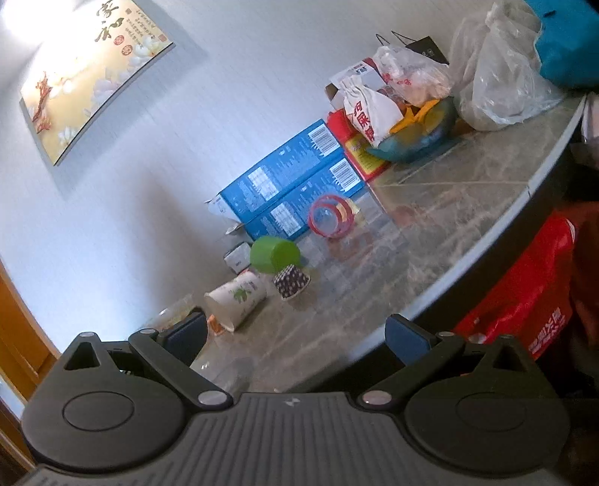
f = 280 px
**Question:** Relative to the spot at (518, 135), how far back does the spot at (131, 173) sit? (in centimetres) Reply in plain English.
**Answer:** Close to 59.0 cm.

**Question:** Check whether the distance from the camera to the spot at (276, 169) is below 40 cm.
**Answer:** No

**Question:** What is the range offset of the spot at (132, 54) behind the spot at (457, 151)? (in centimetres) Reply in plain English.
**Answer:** My estimate is 34.9 cm.

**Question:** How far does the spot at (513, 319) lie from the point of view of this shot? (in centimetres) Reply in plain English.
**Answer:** Roughly 29.0 cm from the viewpoint.

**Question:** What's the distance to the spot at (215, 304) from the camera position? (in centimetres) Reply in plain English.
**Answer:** Close to 40.0 cm.

